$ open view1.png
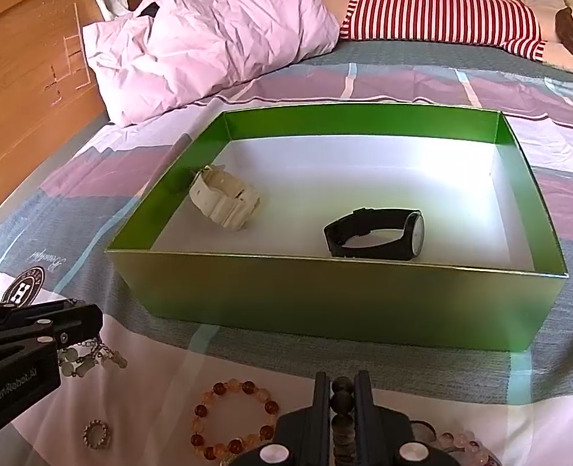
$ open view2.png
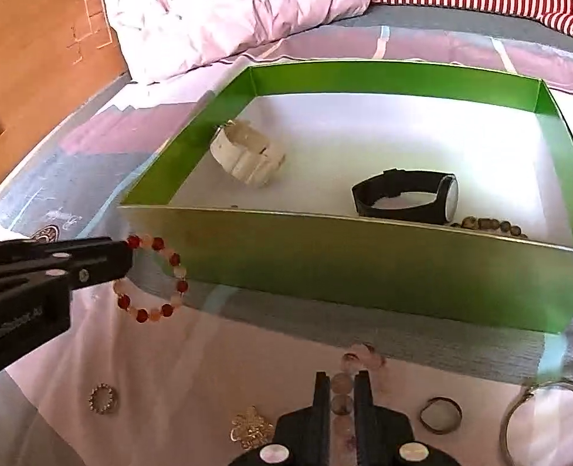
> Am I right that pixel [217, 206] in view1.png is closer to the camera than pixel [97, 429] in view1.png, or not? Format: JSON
{"estimate": false}
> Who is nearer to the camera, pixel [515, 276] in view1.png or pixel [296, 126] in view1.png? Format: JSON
{"estimate": "pixel [515, 276] in view1.png"}
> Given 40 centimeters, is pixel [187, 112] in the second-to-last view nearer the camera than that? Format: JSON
{"estimate": false}
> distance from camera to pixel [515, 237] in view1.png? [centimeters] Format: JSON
{"estimate_cm": 22.6}
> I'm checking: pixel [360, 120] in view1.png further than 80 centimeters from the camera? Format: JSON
{"estimate": false}
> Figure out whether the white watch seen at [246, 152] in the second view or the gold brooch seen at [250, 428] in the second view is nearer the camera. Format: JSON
{"estimate": "gold brooch"}
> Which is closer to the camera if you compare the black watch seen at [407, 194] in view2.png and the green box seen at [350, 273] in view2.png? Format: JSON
{"estimate": "green box"}
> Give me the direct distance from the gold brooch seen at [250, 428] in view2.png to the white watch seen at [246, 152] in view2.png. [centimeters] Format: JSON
{"estimate_cm": 18.8}
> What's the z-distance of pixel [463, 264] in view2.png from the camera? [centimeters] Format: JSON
{"estimate_cm": 15.0}
